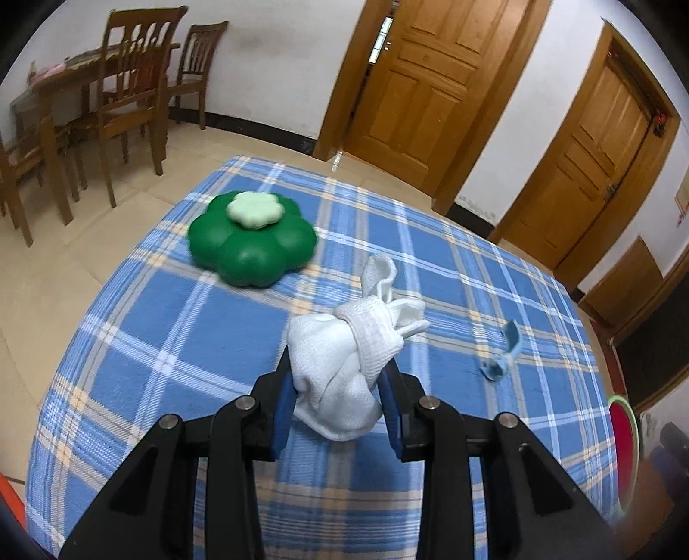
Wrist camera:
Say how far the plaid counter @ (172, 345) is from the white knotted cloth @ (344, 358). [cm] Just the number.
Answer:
10
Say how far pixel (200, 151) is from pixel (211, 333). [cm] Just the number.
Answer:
174
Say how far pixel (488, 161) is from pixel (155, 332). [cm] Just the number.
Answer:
174
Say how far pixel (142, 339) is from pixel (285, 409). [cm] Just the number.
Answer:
11
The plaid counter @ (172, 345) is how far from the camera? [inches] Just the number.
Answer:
5
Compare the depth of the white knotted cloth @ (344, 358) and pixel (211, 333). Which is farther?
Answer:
pixel (211, 333)
